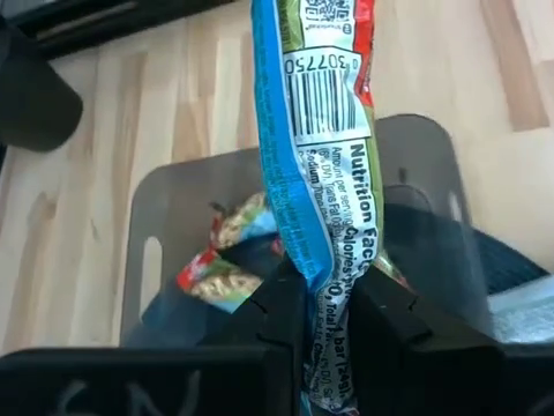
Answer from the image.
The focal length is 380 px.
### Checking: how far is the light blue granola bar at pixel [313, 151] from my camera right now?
8.3 centimetres

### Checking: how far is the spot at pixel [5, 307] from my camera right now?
37.3 centimetres

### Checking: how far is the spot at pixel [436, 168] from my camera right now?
21.6 centimetres

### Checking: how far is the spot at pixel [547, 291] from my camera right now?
19.9 centimetres

